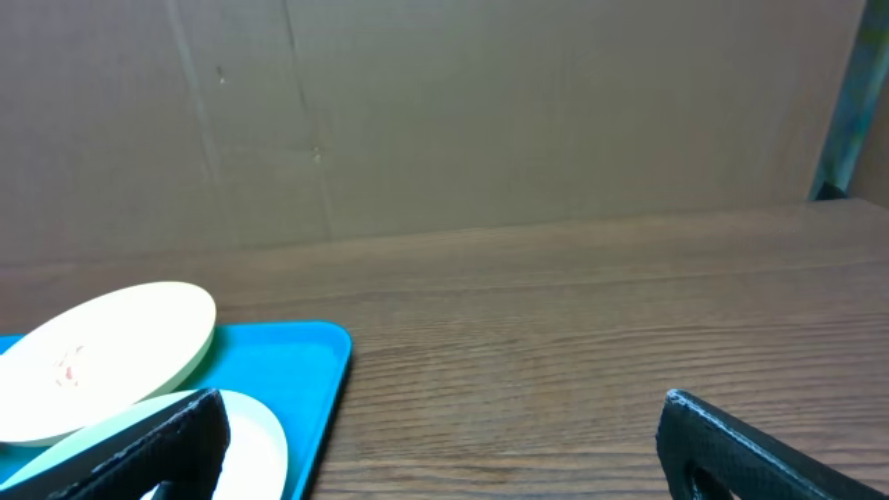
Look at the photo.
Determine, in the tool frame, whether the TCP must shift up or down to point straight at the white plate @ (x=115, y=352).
In the gripper's frame, the vertical direction toward the white plate @ (x=115, y=352) is down.
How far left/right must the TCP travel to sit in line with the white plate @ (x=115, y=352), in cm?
The lateral shift required before the jaws line up with the white plate @ (x=115, y=352) is 30.4 centimetres to the left.
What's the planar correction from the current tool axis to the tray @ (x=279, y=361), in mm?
To line the gripper up with the tray @ (x=279, y=361) in its own frame, it should move 145 millimetres to the left and 187 millimetres down.
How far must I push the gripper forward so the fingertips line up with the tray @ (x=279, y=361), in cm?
Ignoring sideways offset, the tray @ (x=279, y=361) is ahead of the fingertips along the gripper's pointing direction by 25.0 centimetres.
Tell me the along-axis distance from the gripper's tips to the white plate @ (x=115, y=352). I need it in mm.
Projected onto the approach axis, the distance from the fingertips to the white plate @ (x=115, y=352) comes to 264 millimetres.
